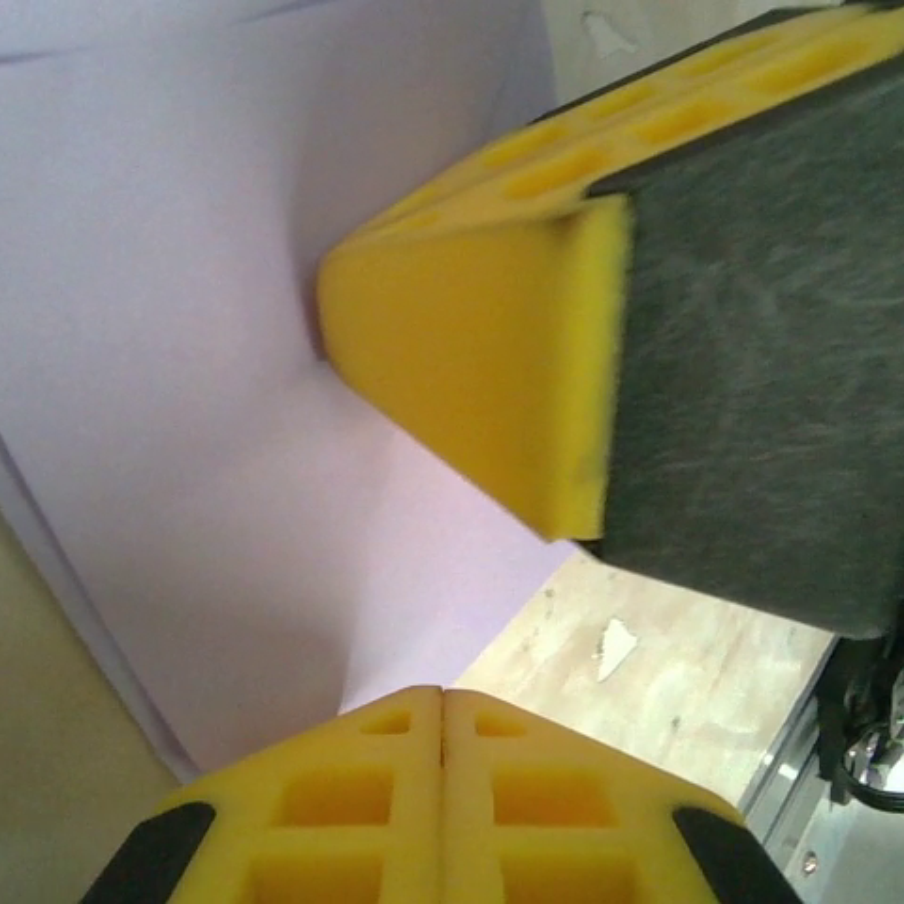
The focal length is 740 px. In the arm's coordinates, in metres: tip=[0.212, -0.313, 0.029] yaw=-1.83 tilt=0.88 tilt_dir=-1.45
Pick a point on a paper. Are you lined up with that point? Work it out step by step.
Paper: at (115, 215)
Going straight down, the gripper lands at: (360, 690)
Error right in the image ≈ -0.031 m
Error up in the image ≈ 0.060 m
Image right, in the arm's axes = (cos(yaw), sin(yaw)) = (cos(-1.83), sin(-1.83)) = (-0.256, -0.967)
Image up, in the arm's axes = (-sin(yaw), cos(yaw)) = (0.967, -0.256)
Move = error right × image right + error up × image up = -0.031 × (-0.256, -0.967) + 0.060 × (0.967, -0.256) = (0.066, 0.015) m
Target = tip + move = (0.212, -0.313) + (0.066, 0.015) = (0.278, -0.298) m
Length of the move = √(0.066² + 0.015²) = 0.068 m
Lined up (within 0.02 m)? 0.068 ≥ 0.02, so no
